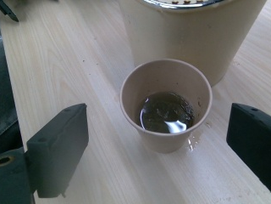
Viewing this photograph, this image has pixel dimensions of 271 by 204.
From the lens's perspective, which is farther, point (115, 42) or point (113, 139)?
point (115, 42)

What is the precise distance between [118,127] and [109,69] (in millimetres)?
96

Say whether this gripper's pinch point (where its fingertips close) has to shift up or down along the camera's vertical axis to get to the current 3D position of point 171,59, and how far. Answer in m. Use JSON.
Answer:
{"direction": "up", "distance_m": 0.045}

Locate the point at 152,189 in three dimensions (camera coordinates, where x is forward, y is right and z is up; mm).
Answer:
(187, 17, -89)

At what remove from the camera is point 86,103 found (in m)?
0.252

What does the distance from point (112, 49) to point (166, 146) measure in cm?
19.0

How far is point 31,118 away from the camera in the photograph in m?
0.252

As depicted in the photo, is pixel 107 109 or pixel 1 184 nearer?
pixel 1 184

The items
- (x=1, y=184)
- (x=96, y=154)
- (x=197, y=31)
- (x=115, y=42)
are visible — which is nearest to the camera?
(x=1, y=184)

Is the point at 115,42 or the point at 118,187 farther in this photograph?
the point at 115,42

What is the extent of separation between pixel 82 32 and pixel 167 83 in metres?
0.219

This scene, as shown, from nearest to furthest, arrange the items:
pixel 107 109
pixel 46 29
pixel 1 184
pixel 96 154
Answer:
pixel 1 184 < pixel 96 154 < pixel 107 109 < pixel 46 29

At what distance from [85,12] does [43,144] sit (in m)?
0.363

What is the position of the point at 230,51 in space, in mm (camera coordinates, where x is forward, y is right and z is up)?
(185, 98, 52)

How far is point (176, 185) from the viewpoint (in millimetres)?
185

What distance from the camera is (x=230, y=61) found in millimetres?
216

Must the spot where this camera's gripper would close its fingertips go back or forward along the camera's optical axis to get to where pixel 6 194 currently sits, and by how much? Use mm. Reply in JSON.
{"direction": "back", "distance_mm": 63}

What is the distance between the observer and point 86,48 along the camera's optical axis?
1.014 feet

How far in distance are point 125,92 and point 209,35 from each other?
85mm

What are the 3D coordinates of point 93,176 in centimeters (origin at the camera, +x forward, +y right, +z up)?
(20.2, -4.6, -8.1)

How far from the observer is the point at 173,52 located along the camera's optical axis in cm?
17.2

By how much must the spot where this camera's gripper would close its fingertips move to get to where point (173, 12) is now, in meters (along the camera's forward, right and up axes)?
(0.018, 0.015, 0.070)

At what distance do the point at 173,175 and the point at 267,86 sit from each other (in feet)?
0.541

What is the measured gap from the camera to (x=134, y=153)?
20.9cm

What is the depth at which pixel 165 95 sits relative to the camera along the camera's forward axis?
0.198 m

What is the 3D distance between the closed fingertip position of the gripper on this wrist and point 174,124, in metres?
0.080

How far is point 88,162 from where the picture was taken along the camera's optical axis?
8.28 inches
